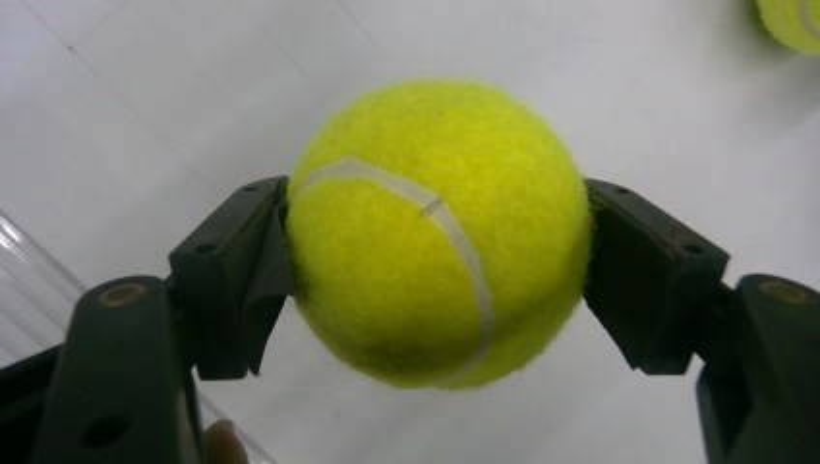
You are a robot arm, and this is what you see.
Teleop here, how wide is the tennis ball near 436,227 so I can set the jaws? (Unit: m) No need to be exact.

0.05 m

